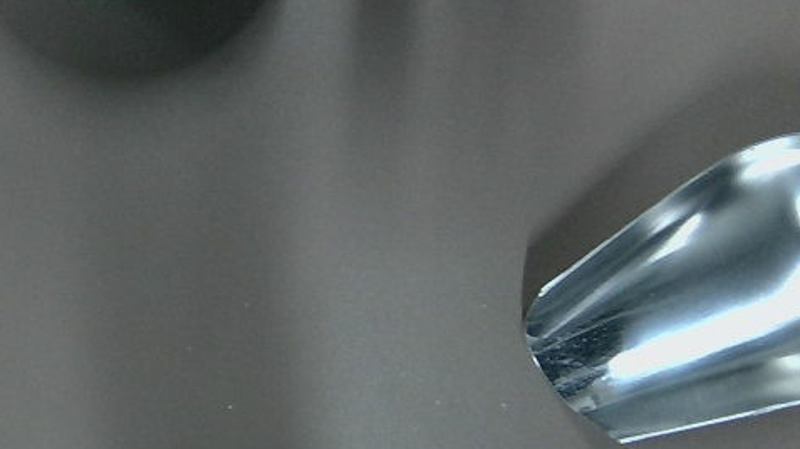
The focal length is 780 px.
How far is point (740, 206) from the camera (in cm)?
28.6
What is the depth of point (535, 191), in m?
0.314
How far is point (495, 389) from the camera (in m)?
0.322
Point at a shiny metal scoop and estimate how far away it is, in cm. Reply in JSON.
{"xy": [705, 317], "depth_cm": 29.6}
